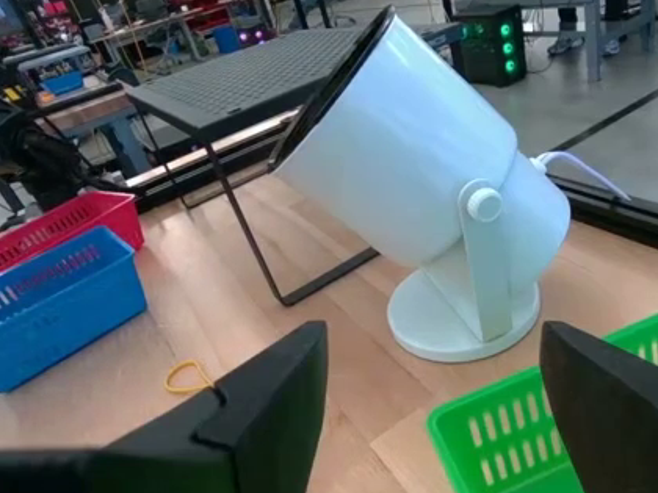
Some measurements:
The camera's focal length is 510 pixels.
distance the spot at pixel <647, 58> to the spot at pixel <530, 35> (cm): 84
distance the spot at pixel <331, 252> to the spot at pixel <412, 171> (cm): 24
distance the spot at pixel <101, 202> to the spot at pixel <531, 467> (cm): 57
viewer distance to the spot at pixel <101, 202> (cm): 64
nearest pick (the spot at pixel <331, 252>, the spot at pixel <647, 58>): spot at pixel <331, 252>
the spot at pixel <530, 35> compared to the spot at pixel <531, 467>, nearer: spot at pixel <531, 467>
